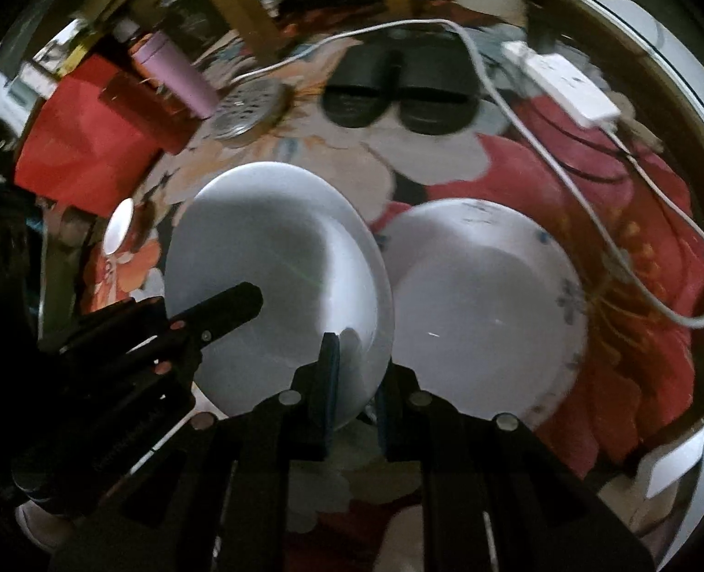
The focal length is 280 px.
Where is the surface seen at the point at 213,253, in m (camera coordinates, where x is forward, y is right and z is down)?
(0.130, -0.070, -0.016)

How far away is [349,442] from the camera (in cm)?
23.9

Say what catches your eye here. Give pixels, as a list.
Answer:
- red box (89,136)

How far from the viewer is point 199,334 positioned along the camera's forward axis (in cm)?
10.7

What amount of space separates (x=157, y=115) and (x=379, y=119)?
40.2 cm

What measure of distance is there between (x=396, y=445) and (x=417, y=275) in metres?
0.172

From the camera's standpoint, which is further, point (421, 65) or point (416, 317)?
point (421, 65)

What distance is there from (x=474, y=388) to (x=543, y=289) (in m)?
0.097

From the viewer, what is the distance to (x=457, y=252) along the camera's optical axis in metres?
0.223

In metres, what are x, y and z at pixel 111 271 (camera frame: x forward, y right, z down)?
(0.436, -0.504, -0.027)

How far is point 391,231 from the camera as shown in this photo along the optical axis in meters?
0.212

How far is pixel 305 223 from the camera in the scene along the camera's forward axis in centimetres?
13.2

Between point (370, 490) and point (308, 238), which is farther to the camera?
point (370, 490)

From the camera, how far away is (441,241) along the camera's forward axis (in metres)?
0.224

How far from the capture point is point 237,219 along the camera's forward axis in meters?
0.127

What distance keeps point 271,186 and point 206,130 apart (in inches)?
18.27

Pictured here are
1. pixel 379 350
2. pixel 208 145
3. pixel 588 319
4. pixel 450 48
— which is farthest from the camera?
pixel 208 145

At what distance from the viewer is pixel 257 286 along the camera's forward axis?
0.465 feet
